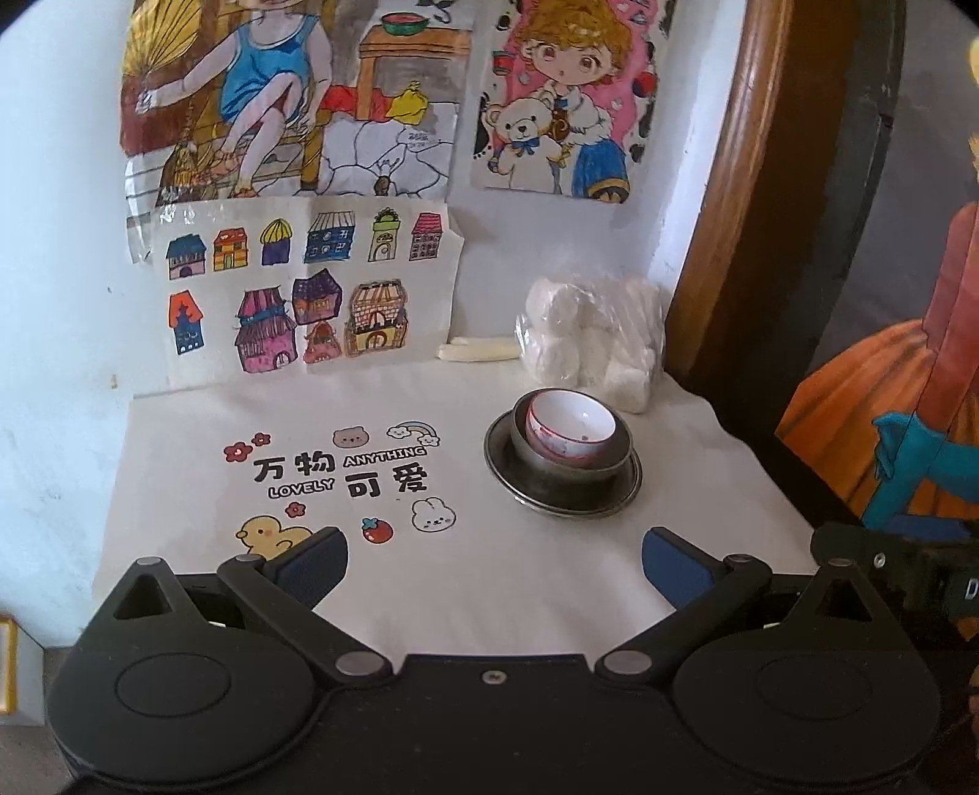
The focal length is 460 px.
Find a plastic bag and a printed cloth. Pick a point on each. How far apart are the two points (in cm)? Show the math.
Plastic bag: at (590, 343), depth ~ 59.1 cm
Printed cloth: at (342, 470), depth ~ 44.6 cm
Difference in the image plane ~ 32.1 cm
Depth difference = 59.1 - 44.6 = 14.5 cm
Distance = sqrt(difference in the image plane**2 + depth difference**2) = sqrt(32.1**2 + 14.5**2) = 35.2 cm
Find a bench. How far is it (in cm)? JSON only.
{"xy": [550, 587], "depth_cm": 37.4}
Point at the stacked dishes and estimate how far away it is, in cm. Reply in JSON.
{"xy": [563, 455], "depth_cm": 43.0}
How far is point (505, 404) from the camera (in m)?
0.58
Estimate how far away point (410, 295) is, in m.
0.57
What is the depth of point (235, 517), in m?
0.37
